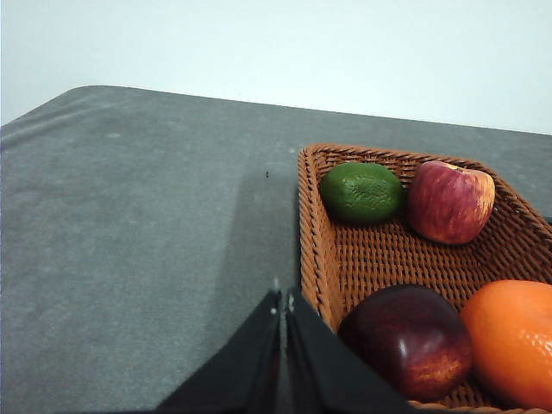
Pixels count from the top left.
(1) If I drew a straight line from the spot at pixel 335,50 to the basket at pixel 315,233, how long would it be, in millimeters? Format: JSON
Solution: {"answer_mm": 500}
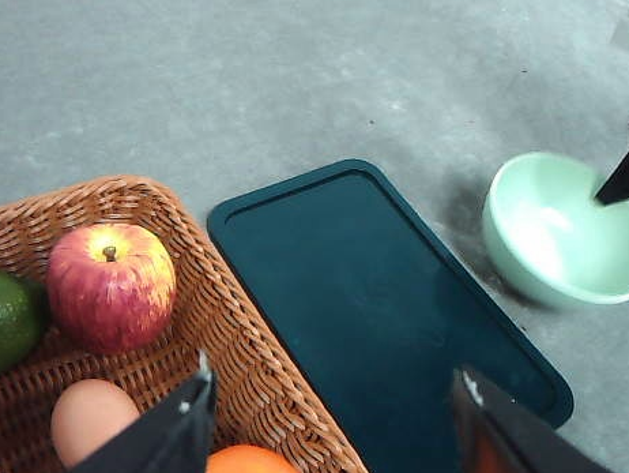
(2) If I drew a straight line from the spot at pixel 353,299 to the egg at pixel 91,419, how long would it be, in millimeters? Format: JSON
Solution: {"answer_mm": 202}
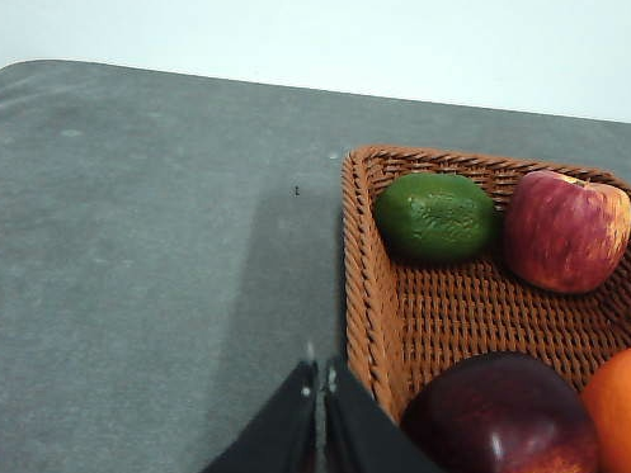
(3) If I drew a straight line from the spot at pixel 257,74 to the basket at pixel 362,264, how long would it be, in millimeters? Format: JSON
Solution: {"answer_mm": 499}
